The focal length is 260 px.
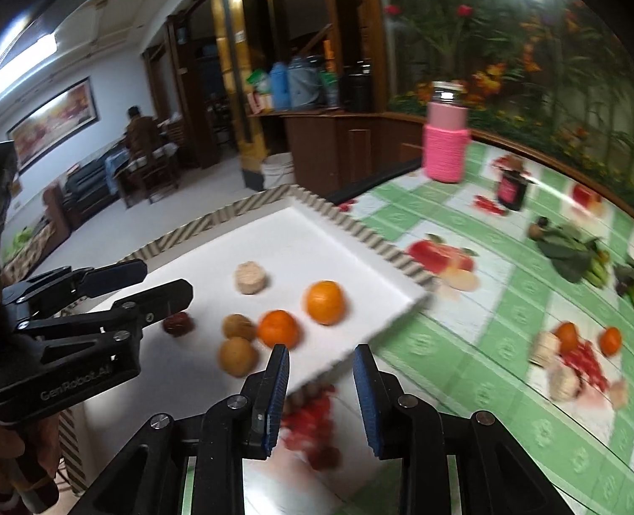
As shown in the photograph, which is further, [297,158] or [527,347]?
[297,158]

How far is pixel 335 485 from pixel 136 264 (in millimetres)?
204

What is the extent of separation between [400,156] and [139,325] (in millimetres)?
1457

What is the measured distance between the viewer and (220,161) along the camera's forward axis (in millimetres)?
3453

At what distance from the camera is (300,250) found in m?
0.277

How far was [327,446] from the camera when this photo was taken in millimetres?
133

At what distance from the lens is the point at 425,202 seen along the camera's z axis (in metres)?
0.363

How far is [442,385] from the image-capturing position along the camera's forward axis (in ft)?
0.514

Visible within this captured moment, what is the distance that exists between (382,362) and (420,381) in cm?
3.3

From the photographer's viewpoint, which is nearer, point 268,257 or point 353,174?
point 268,257

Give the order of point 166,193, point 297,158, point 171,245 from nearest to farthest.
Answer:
point 171,245 < point 297,158 < point 166,193

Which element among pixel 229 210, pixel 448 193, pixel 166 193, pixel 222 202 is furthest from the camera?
pixel 166 193

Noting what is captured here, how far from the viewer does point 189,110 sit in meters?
2.809

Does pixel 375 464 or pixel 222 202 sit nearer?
pixel 375 464

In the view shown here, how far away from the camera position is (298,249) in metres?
0.279

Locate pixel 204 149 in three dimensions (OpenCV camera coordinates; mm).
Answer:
(-1594, -1595, 3248)

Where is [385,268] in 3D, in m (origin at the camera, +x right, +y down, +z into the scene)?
(0.064, 0.010, 0.234)

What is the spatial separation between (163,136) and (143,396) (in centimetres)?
395.3

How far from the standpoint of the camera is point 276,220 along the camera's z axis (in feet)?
1.058

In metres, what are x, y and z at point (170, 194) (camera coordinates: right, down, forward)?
(-1.763, -0.805, 2.727)

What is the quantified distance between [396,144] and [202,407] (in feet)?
4.755

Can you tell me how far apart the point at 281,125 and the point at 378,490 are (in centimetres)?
217.4

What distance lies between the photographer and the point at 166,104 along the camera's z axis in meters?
3.388
